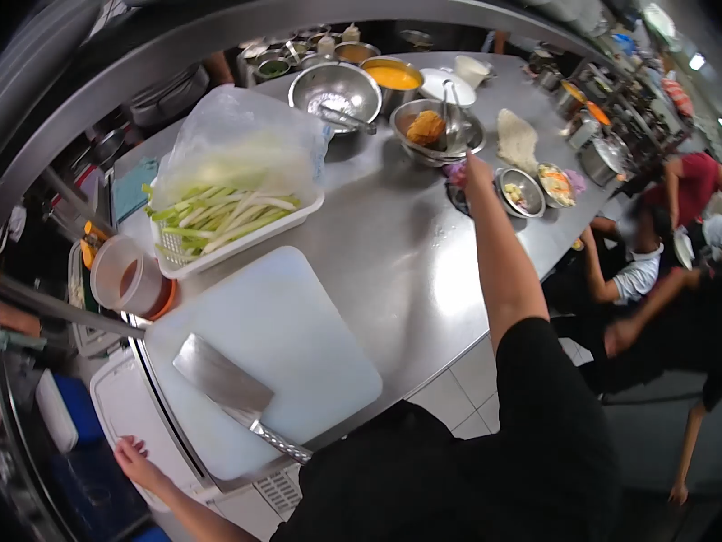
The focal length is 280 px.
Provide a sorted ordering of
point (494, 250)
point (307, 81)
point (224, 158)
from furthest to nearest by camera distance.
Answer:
point (307, 81)
point (224, 158)
point (494, 250)

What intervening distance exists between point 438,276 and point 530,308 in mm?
313

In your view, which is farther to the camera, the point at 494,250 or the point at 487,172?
the point at 487,172

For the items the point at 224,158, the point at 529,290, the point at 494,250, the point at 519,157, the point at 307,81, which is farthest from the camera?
the point at 519,157

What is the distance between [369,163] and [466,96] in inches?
18.83

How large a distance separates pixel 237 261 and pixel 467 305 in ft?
1.750

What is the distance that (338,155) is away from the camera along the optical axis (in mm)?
716

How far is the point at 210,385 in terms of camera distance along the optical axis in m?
0.435

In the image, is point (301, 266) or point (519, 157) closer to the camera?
point (301, 266)

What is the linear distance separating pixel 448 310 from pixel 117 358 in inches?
38.73

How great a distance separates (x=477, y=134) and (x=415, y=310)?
489mm

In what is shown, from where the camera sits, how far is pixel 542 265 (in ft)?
2.183

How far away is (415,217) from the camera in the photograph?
0.668 metres

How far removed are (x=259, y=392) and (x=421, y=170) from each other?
25.89 inches

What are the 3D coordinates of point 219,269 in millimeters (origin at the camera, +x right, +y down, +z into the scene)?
(-319, -3, 566)

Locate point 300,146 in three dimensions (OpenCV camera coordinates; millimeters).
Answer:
(-122, -251, 508)

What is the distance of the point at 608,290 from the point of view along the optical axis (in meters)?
0.972

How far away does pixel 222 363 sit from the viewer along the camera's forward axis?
45.7cm

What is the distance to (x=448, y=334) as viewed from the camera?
59.0 centimetres

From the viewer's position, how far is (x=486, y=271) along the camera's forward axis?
40.8cm

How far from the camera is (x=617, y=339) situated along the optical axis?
570mm

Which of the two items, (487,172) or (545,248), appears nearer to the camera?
(487,172)

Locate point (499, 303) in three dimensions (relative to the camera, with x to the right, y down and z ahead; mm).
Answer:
(197, 46, 359)
